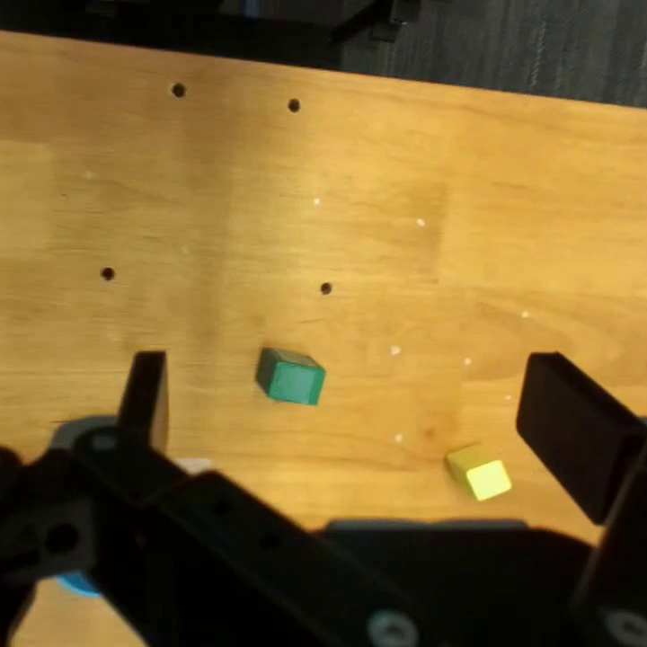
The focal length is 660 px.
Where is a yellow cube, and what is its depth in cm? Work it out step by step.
Location: (478, 470)
Endpoints: (467, 447), (489, 497)
Size in pixels = √((489 - 467)² + (497 - 447)²) = 55 px
Physical size ≈ 4.2 cm
Depth = focal length · physical size / size in pixels = 660 · 4.2 / 55 = 50.4 cm
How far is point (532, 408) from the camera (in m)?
0.16
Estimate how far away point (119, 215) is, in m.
0.46
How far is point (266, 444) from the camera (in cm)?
50.8
